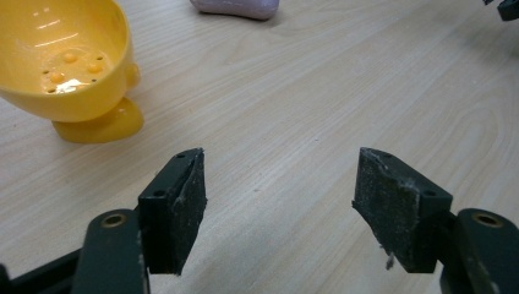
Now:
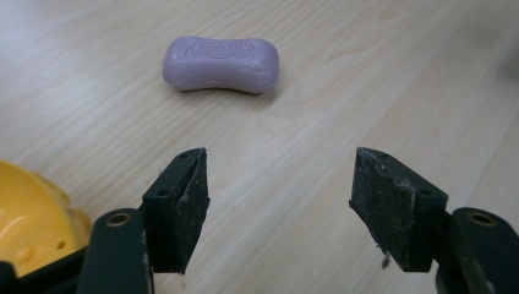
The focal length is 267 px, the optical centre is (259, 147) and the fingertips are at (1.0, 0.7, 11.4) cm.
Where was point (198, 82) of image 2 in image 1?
[216, 1]
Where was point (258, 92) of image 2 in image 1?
[264, 18]
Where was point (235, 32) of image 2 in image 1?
out of view
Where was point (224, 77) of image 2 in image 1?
out of view
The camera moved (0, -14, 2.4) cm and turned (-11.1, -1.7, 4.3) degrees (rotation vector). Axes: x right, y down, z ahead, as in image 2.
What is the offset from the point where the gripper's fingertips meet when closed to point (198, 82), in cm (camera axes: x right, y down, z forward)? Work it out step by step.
Same point in image 1: (216, 1)
Lens distortion: small
With the camera's turn undone = (216, 1) rotated by (11.1, 1.7, -4.3) degrees = (204, -70)
Parallax in y = -70 - 82 = -152 px
Pixels from centre = -70 - 147 = -217 px
Depth = (focal length * move down - pixels from centre * move ahead) / parallax = (267 * (-14) - (-217) * 2.4) / (-152) = (-3738 - (-520.8)) / (-152) = -3217.2 / (-152) = 21.2 cm
Right of the camera = (x - centre x) * depth / focal length = (198 - 259) * 21.2 / 267 = -4.8 cm
Down from the camera = (y - centre y) * depth / focal length = (82 - 147) * 21.2 / 267 = -5.2 cm
Offset = (right, down, depth) - fingertips = (-4.8, -5.2, 21.2) - (1.0, 0.7, 11.4) = (-5.8, -5.9, 9.8) cm
Between the fingers? no
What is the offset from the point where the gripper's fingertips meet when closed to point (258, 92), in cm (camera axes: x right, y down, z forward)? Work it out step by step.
Same point in image 1: (264, 18)
Lens distortion: small
With the camera's turn undone = (264, 18) rotated by (11.1, 1.7, -4.3) degrees = (260, -54)
Parallax in y = -54 - 92 = -146 px
Pixels from centre = -54 - 147 = -201 px
Depth = (focal length * move down - pixels from centre * move ahead) / parallax = (267 * (-14) - (-201) * 2.4) / (-146) = (-3738 - (-482.4)) / (-146) = -3255.6 / (-146) = 22.3 cm
Right of the camera = (x - centre x) * depth / focal length = (258 - 259) * 22.3 / 267 = -0.1 cm
Down from the camera = (y - centre y) * depth / focal length = (92 - 147) * 22.3 / 267 = -4.6 cm
Offset = (right, down, depth) - fingertips = (-0.1, -4.6, 22.3) - (1.0, 0.7, 11.4) = (-1.1, -5.3, 10.9) cm
Between the fingers? no
